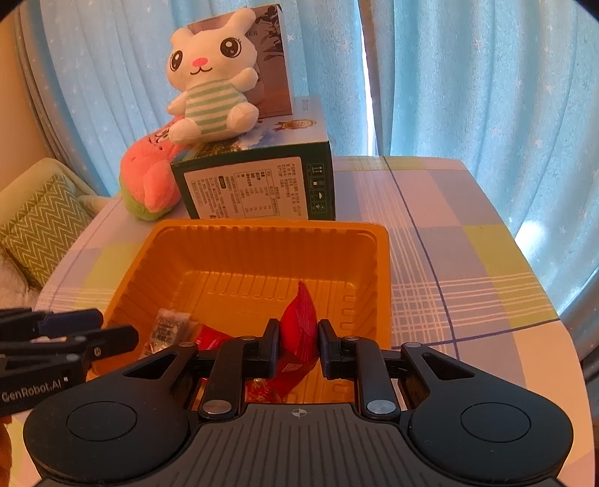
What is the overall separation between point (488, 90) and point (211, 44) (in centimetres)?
52.3

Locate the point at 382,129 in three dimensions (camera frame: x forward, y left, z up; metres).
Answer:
(0.529, -0.175, 0.274)

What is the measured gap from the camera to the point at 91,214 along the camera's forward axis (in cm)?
97.8

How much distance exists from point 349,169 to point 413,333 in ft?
1.143

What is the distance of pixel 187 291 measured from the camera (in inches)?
13.13

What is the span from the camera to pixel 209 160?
32.1 centimetres

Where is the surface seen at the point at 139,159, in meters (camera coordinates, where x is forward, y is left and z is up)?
(0.401, 0.274, 0.170)

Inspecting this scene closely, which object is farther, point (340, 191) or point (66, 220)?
point (66, 220)

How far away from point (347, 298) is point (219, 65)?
0.315 m

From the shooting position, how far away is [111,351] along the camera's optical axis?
0.453ft

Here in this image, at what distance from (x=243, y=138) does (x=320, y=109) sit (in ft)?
0.501

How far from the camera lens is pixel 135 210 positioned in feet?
1.417

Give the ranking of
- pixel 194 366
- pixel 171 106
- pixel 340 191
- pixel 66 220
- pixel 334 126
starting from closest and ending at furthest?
1. pixel 194 366
2. pixel 171 106
3. pixel 340 191
4. pixel 334 126
5. pixel 66 220

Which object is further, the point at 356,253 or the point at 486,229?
the point at 486,229

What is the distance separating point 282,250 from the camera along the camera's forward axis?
1.006 ft

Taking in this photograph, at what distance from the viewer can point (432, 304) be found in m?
0.285

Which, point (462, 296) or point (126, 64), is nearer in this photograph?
point (462, 296)

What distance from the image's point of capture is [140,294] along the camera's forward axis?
0.280 metres

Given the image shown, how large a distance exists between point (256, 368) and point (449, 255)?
0.322m

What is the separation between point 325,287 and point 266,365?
229 mm

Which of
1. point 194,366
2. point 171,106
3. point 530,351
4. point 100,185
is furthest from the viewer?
point 100,185

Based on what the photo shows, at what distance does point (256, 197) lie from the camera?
357 mm

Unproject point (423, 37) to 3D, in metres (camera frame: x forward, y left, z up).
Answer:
(0.404, -0.257, 0.462)
